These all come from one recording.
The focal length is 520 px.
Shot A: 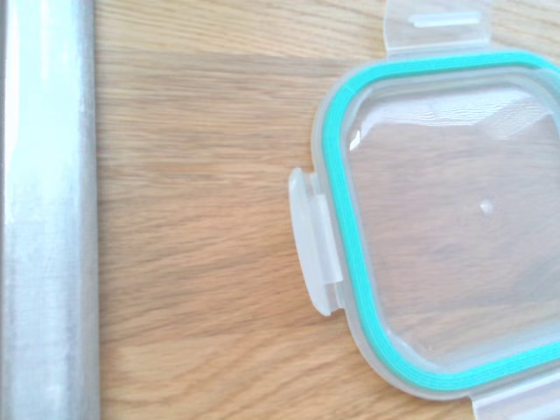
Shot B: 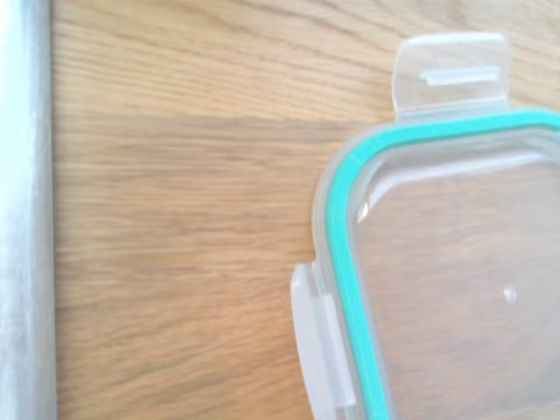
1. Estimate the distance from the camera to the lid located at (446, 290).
18.2 cm
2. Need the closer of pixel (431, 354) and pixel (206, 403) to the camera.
Pixel (206, 403)
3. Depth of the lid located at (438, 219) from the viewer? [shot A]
20.8 cm
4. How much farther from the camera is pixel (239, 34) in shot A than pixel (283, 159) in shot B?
2.8 cm
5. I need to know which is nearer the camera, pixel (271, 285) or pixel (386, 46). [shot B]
Pixel (271, 285)
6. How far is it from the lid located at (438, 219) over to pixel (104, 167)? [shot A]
12.7 cm
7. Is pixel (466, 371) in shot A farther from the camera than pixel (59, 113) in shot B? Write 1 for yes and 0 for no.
1
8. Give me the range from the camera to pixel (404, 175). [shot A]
20.8 cm
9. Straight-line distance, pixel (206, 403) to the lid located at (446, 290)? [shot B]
8.9 cm
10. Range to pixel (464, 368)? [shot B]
17.9 cm
